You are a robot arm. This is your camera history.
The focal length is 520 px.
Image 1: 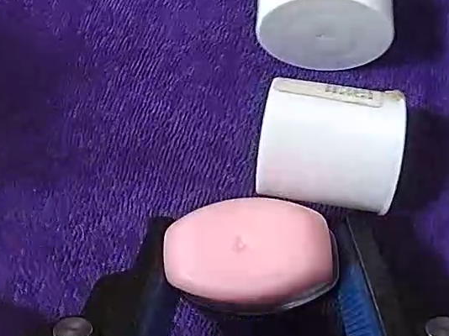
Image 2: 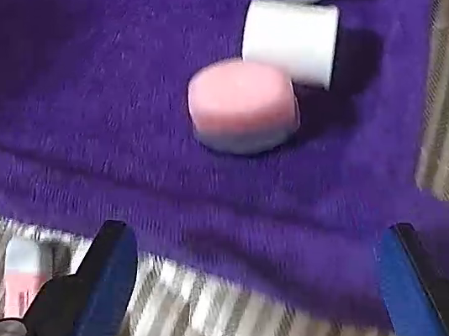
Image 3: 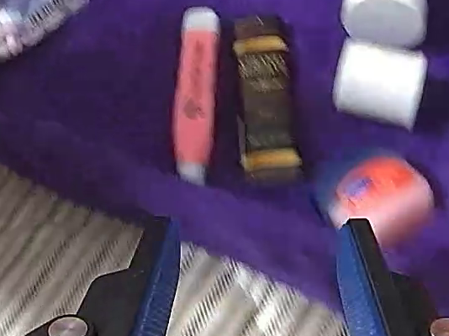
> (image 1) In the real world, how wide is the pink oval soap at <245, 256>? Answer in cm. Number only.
2.3
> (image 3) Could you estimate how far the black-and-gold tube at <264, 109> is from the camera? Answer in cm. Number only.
20.8
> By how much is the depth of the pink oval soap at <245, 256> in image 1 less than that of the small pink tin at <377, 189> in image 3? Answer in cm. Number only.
7.2
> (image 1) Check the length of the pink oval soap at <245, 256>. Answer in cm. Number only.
3.4
